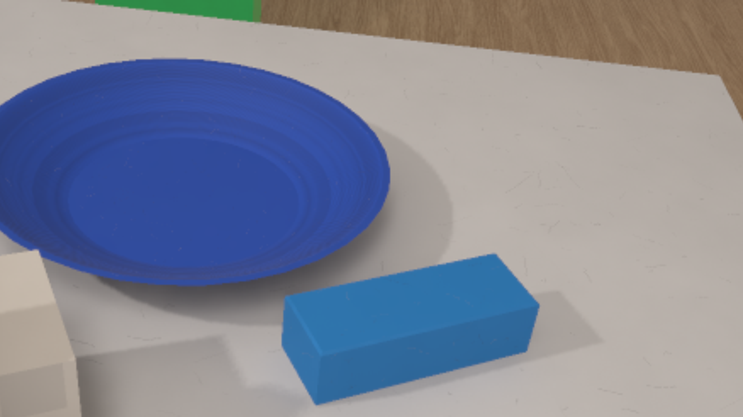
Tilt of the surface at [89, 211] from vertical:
90 deg
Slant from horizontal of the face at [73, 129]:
33 deg
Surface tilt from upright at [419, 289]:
90 deg
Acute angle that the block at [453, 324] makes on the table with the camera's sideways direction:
25 deg
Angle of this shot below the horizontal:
34 deg
